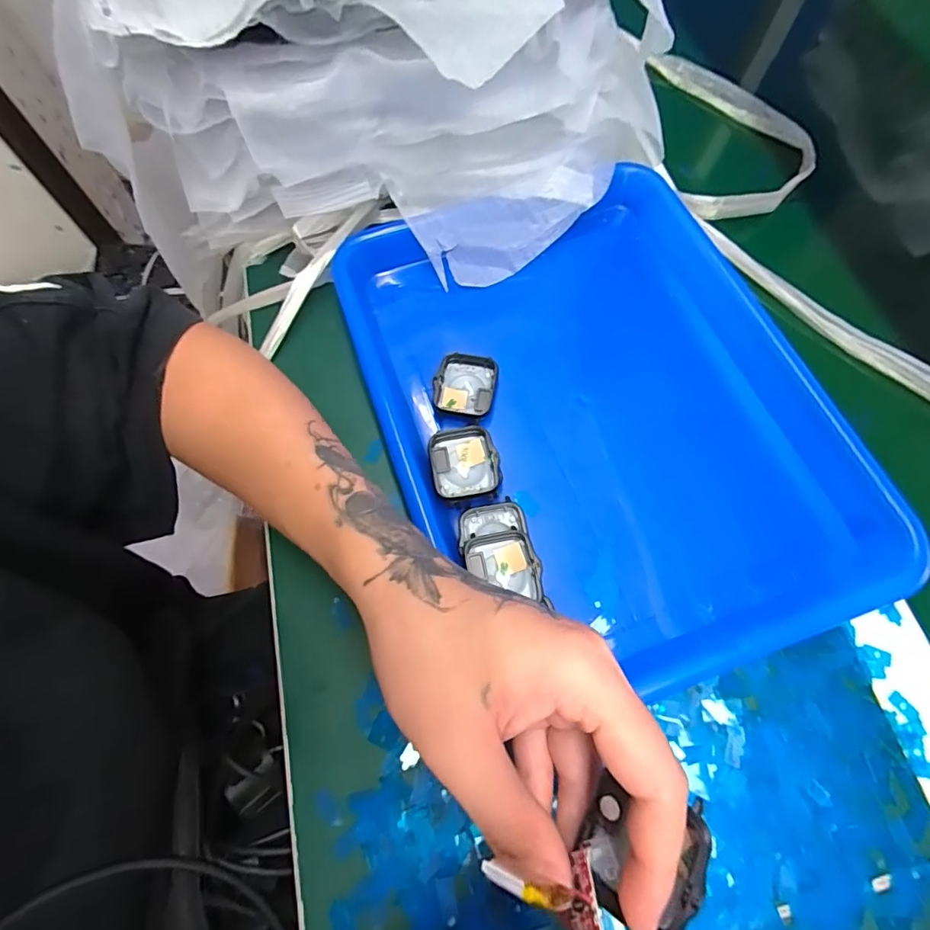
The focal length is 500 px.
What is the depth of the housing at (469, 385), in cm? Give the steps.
Edge pixels: (432, 382), (497, 382)
Real span: about 4.2 cm
Span in pixels = 497 - 432 = 65 px
Distance = focal length * real span / span in pixels = 500 * 4.2 / 65 = 32.3 cm
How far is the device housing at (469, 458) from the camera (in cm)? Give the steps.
Edge pixels: (457, 429), (470, 498)
Real span: about 4.2 cm
Span in pixels = sqrt((470 - 457)^2 + (498 - 429)^2) = 70 px
Distance = focal length * real span / span in pixels = 500 * 4.2 / 70 = 30.0 cm
